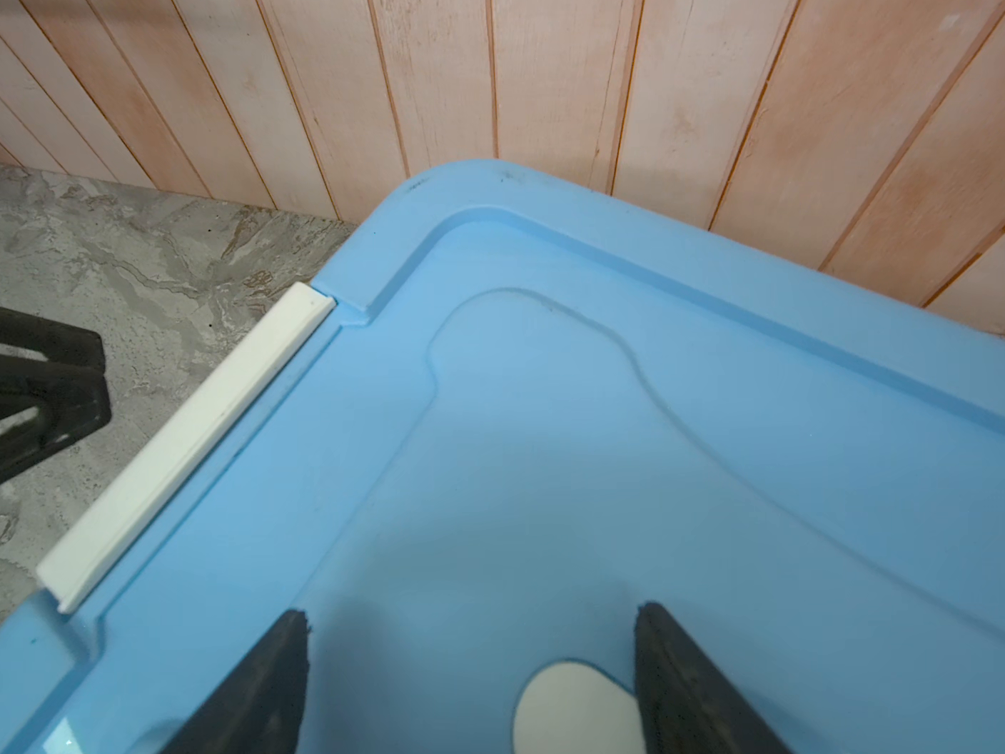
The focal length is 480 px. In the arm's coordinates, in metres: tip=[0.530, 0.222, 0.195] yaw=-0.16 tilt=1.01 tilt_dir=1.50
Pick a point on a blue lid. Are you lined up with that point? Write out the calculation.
Blue lid: pixel (590, 415)
Spot straight below the gripper: (467, 635)
Gap right in the picture ≈ 0.031 m
Gap up in the picture ≈ 0.045 m
Picture right, in the arm's axes = (cos(yaw), sin(yaw)) = (cos(-0.16), sin(-0.16)) = (0.987, -0.159)
Picture up, in the arm's axes = (-sin(yaw), cos(yaw)) = (0.159, 0.987)
Move = gap right × picture right + gap up × picture up = 0.031 × (0.987, -0.159) + 0.045 × (0.159, 0.987) = (0.038, 0.039) m
New position = tip + move = (0.530, 0.222) + (0.038, 0.039) = (0.568, 0.261) m
Length of the move = √(0.038² + 0.039²) = 0.054 m
Lined up (within 0.02 m)? 0.054 ≥ 0.02, so no
